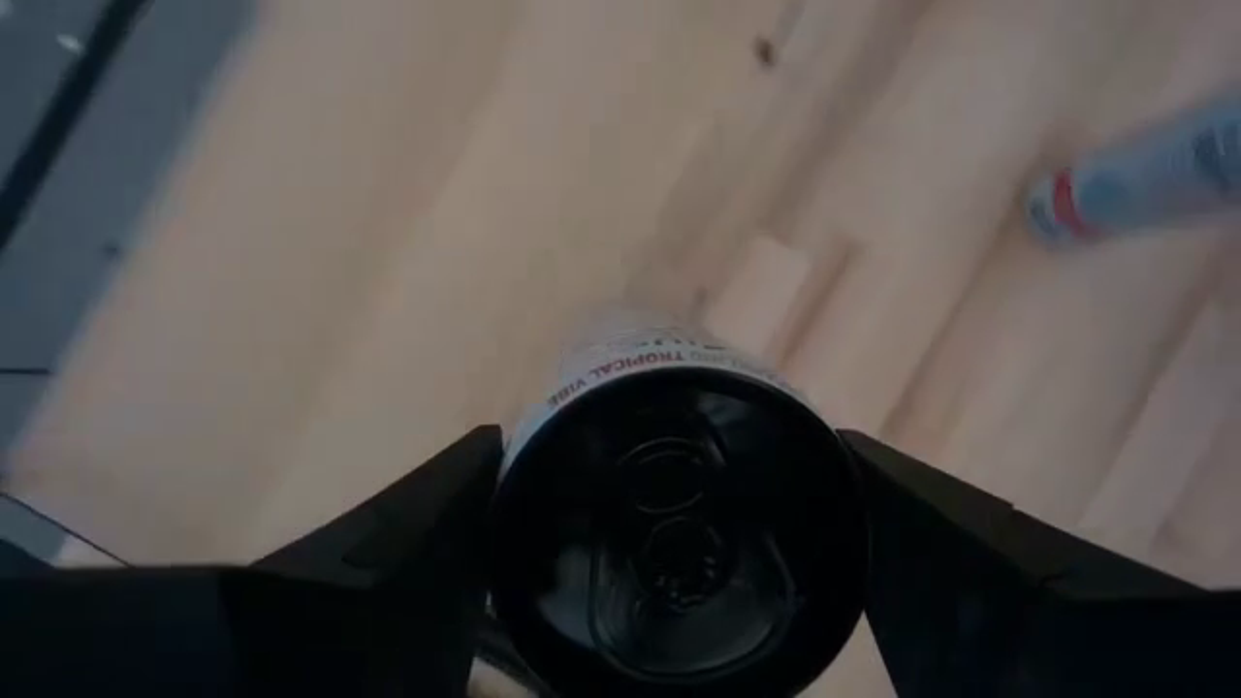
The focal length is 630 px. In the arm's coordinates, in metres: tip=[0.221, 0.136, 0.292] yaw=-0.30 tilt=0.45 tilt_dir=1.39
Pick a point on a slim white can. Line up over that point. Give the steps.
Slim white can: pixel (668, 524)
Where the gripper would land: (682, 465)
Error right in the picture ≈ -0.003 m
Error up in the picture ≈ -0.008 m
Picture right, in the arm's axes = (cos(yaw), sin(yaw)) = (cos(-0.30), sin(-0.30)) = (0.955, -0.296)
Picture up, in the arm's axes = (-sin(yaw), cos(yaw)) = (0.296, 0.955)
Move = error right × picture right + error up × picture up = -0.003 × (0.955, -0.296) + (-0.008) × (0.296, 0.955) = (-0.005, -0.007) m
Goal = tip + move = (0.221, 0.136) + (-0.005, -0.007) = (0.216, 0.129) m
Length of the move = √((-0.005)² + (-0.007)²) = 0.009 m
Lined up before the move (within 0.02 m)? 0.009 < 0.02, so yes
